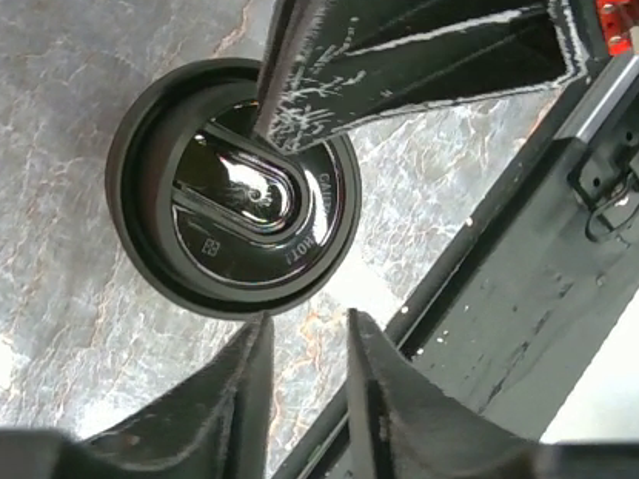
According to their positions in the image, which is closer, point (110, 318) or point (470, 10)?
point (470, 10)

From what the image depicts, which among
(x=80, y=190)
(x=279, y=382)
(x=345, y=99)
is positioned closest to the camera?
(x=345, y=99)

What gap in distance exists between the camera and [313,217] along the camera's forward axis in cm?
20.6

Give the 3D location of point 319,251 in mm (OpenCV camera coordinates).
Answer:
(0, 4, 209)

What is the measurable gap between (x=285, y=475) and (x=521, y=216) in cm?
20.7

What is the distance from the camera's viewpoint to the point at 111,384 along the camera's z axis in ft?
0.932

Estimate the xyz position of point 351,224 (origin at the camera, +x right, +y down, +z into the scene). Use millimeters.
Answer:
(11, -5, 216)

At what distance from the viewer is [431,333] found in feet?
1.163

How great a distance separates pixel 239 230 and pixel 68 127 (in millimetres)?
123

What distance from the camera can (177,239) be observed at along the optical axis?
7.38 inches

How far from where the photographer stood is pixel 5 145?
259mm

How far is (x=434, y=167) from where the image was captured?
346 mm

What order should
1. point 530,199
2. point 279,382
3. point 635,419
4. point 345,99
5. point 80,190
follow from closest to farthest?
point 345,99 → point 80,190 → point 279,382 → point 530,199 → point 635,419

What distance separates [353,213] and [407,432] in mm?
142

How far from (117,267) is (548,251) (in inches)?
10.20

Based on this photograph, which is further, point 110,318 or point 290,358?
point 290,358

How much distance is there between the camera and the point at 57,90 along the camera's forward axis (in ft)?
0.871

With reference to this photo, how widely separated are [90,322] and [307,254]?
12.9cm

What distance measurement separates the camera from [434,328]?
0.355 meters

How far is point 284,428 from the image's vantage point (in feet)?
1.053

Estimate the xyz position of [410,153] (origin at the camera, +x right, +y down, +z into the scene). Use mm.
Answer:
(51, -48, 338)

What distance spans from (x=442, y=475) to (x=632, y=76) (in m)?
0.422
